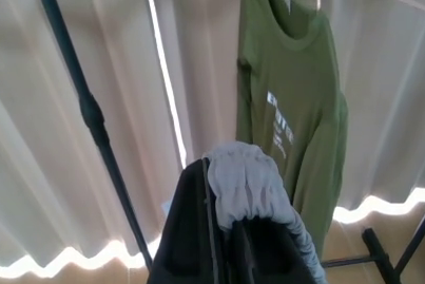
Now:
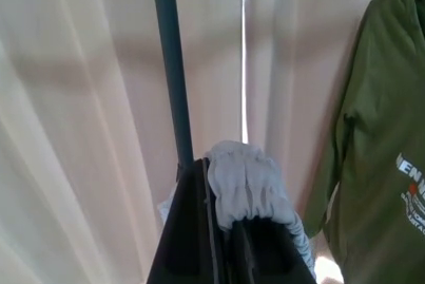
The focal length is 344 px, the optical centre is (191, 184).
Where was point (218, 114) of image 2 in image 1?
[138, 69]
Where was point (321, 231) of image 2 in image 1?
hidden
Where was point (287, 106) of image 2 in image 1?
[196, 60]
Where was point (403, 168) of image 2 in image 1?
[269, 99]
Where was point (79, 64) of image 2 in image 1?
[12, 27]
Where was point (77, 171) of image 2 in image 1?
[26, 124]
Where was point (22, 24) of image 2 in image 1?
out of view
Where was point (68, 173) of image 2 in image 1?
[18, 126]
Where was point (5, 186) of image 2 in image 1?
out of view
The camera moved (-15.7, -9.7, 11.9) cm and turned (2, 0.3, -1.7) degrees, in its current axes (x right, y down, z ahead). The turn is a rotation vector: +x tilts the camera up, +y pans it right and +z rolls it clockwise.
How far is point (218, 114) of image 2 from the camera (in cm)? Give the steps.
Same point in image 1: (138, 69)
Lens distortion: small
With the camera's turn undone = (138, 69) rotated by (-2, -0.3, 1.7) degrees = (140, 81)
Disparity in x = 140 - 218 = -78 px
Pixels from centre = 140 - 191 = -51 px
Depth = (focal length * move right - pixels from centre * move ahead) / disparity = (344 * (-15.7) - (-51) * 11.9) / (-78) = (-5400.8 - (-606.9)) / (-78) = -4793.9 / (-78) = 61.5 cm
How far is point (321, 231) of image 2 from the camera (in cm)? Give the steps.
Same point in image 1: hidden, so can't triangulate
Depth ~ 91.5 cm
